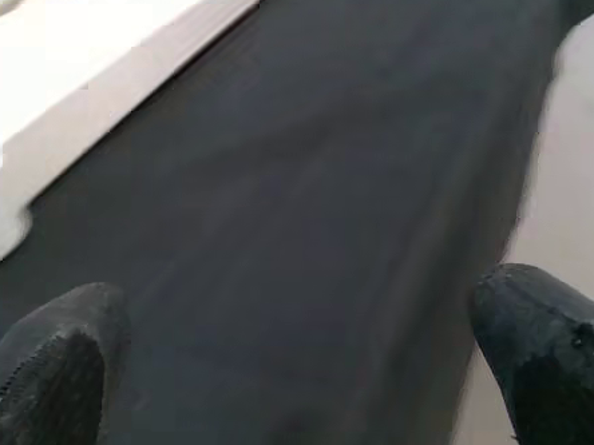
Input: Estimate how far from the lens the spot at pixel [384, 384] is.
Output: 0.183m.
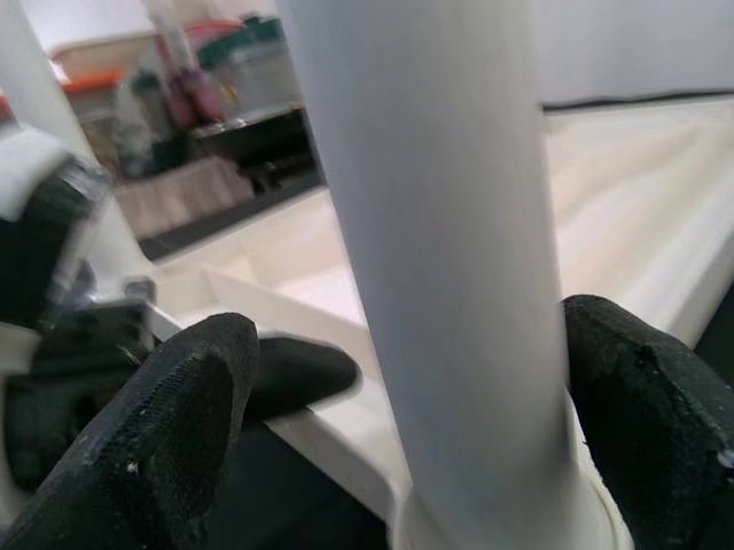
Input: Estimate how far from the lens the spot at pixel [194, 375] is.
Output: 0.071m.
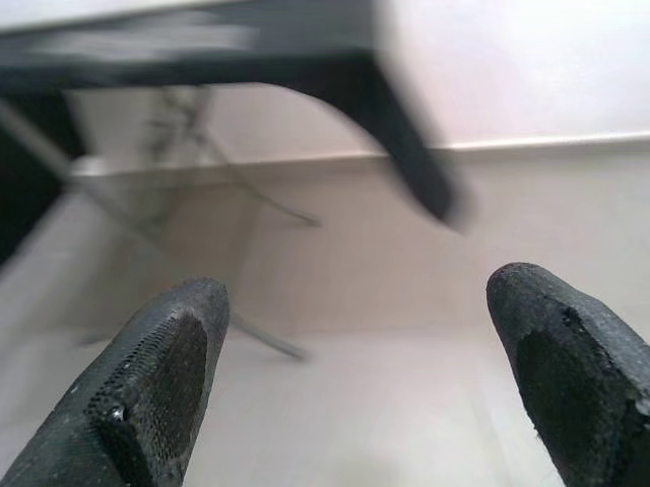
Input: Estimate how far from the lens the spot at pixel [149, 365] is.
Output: 0.064m.
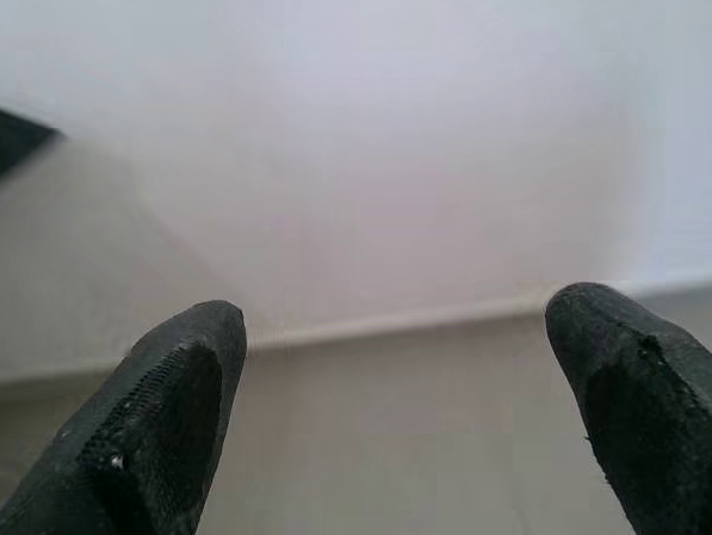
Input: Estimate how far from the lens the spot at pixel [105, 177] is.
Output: 0.816m.
